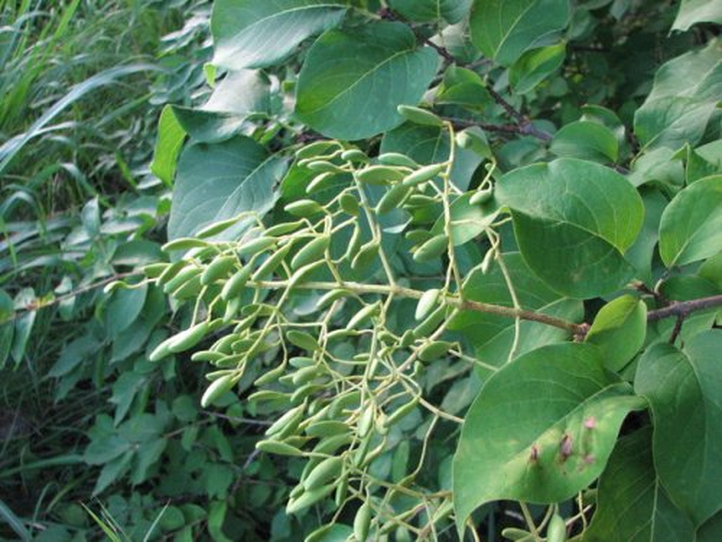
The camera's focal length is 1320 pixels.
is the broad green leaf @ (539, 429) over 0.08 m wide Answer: No.
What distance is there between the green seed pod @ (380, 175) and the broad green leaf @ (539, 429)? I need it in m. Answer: ~0.096 m.
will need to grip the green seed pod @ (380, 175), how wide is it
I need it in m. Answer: ~0.006 m.
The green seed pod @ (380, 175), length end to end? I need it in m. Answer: ~0.016 m.
